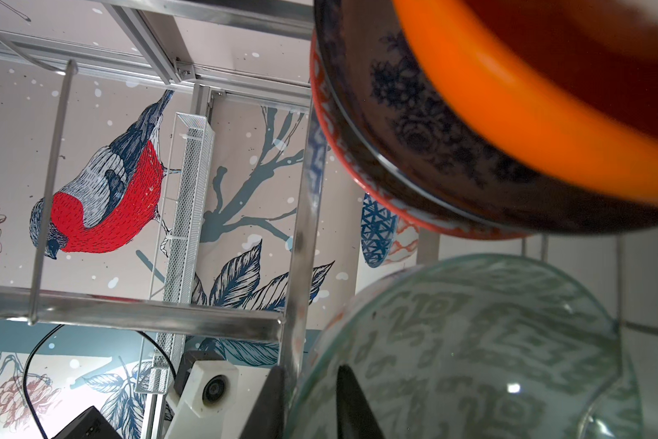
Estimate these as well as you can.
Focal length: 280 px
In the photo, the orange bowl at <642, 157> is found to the right of the gripper.
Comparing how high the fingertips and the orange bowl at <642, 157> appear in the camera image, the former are lower.
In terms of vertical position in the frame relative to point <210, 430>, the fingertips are further up.
